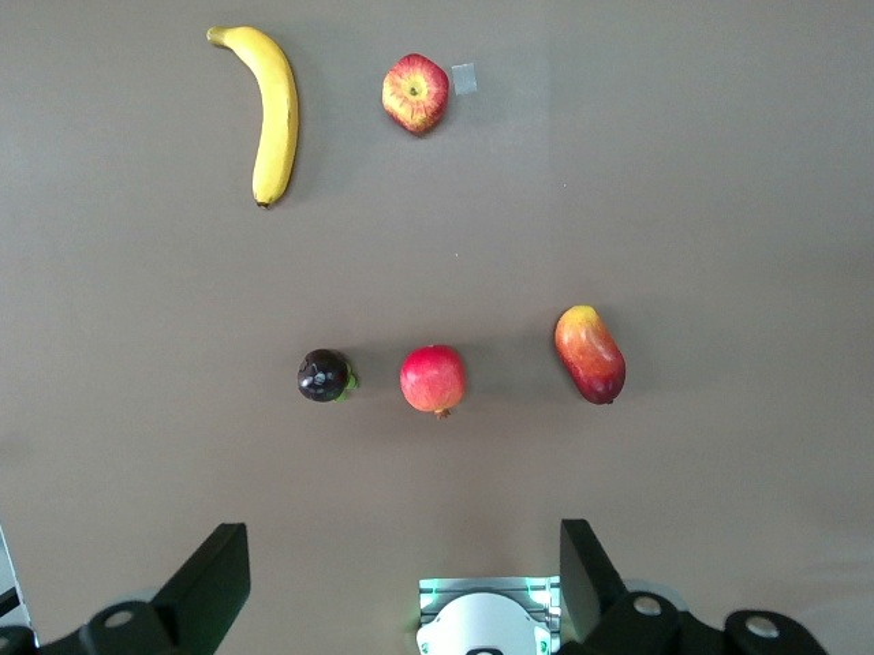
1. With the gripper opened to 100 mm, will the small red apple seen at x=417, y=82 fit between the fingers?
Yes
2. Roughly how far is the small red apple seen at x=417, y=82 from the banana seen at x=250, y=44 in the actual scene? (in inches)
Approximately 7.3 in
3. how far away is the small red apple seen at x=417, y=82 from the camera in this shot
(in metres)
Approximately 0.530 m
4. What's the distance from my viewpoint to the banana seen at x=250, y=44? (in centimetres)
Approximately 55.4 cm
